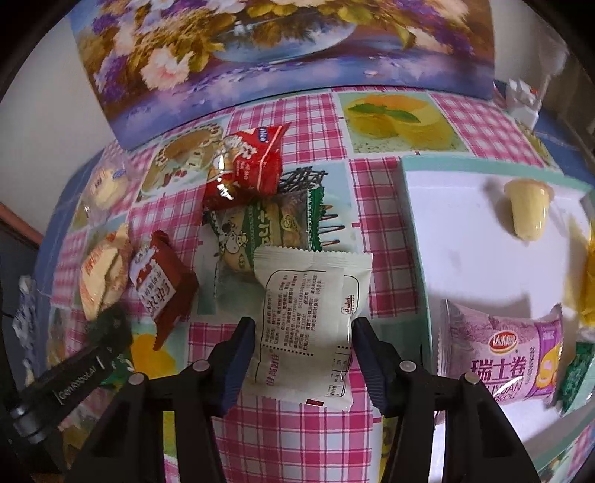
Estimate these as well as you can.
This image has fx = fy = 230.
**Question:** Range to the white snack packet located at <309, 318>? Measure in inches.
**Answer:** ~4.0 in

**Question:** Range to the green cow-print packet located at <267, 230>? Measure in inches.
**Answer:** ~5.4 in

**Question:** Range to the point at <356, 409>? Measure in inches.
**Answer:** ~4.3 in

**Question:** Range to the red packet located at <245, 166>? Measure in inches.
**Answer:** ~5.1 in

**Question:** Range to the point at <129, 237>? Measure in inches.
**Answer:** ~7.7 in

